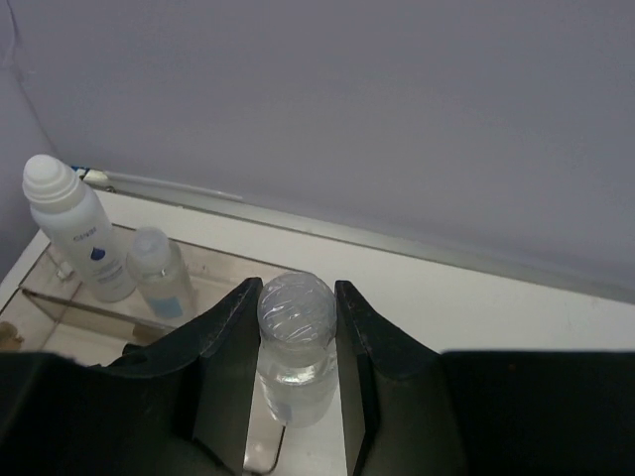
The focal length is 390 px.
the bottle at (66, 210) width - 4 cm.
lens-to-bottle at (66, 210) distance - 26 cm.
